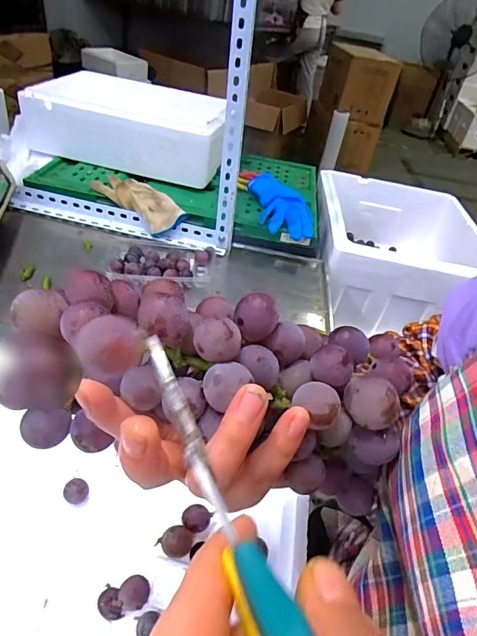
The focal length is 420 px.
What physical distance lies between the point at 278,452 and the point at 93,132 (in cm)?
85.1

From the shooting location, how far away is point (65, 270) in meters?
0.690

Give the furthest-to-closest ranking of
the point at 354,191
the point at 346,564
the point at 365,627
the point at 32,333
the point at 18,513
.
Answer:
the point at 354,191
the point at 18,513
the point at 346,564
the point at 32,333
the point at 365,627

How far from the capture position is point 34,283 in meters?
0.654

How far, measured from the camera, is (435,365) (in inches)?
13.04

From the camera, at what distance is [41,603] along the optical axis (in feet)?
1.097

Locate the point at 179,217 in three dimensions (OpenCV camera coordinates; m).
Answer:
(-0.112, -0.191, 0.793)

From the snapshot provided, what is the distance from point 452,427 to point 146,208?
701 mm

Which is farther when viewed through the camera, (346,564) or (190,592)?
(346,564)

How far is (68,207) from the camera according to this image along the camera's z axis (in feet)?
2.659

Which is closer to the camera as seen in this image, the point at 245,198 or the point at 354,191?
the point at 245,198

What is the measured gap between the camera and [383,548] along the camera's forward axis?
0.234 metres

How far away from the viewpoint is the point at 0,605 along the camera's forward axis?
332 mm

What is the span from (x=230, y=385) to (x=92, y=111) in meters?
0.816

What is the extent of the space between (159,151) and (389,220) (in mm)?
642

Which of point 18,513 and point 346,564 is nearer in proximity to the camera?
point 346,564

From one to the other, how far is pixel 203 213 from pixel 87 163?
0.961ft

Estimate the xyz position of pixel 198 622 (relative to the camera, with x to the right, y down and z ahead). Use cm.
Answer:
(-1.1, 8.3, 11.3)

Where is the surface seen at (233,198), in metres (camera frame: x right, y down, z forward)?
(-0.009, -0.215, 0.749)

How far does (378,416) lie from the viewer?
218mm

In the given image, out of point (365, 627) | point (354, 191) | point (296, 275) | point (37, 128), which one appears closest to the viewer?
point (365, 627)

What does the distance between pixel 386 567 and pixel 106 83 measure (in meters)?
1.050

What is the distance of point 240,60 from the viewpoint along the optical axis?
2.048ft
